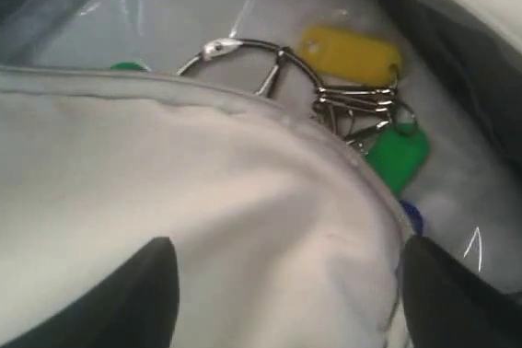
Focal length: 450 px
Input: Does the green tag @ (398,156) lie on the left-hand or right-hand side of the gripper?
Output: right
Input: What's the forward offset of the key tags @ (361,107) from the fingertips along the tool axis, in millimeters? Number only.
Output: 96
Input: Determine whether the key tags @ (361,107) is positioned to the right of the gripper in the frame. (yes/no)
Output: yes
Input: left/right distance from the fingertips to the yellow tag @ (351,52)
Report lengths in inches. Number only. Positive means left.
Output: -1.1
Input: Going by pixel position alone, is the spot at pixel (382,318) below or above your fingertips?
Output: below
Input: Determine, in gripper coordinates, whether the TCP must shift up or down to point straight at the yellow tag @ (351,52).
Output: up
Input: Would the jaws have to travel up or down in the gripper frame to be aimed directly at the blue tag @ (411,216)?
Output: down
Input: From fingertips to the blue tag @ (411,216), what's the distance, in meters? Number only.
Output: 0.095
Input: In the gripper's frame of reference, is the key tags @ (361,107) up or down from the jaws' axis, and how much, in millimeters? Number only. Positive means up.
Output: 21
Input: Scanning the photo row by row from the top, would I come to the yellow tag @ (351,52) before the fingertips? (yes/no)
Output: yes
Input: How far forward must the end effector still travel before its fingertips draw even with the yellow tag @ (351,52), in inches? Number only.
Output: 4.1
